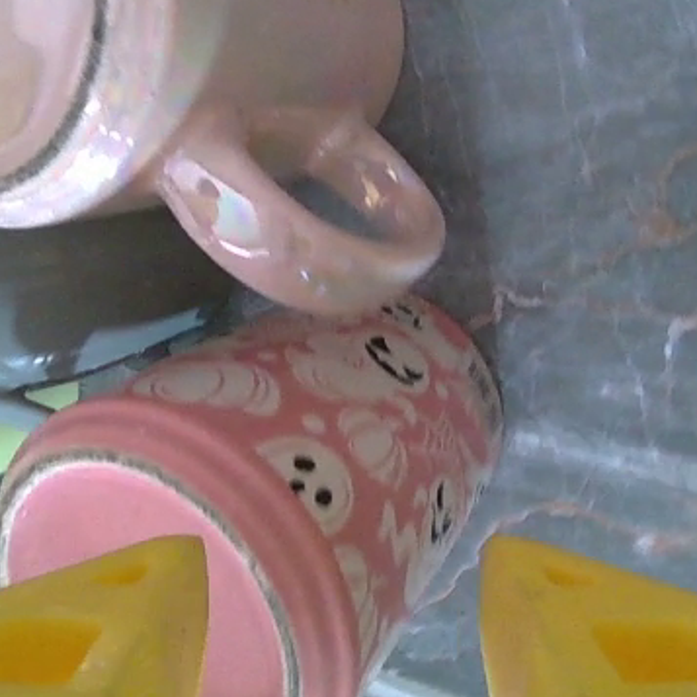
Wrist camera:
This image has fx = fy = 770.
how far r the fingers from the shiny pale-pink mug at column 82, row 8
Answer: 9.4cm
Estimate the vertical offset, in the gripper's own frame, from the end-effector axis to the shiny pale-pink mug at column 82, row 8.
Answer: up: 5.9cm
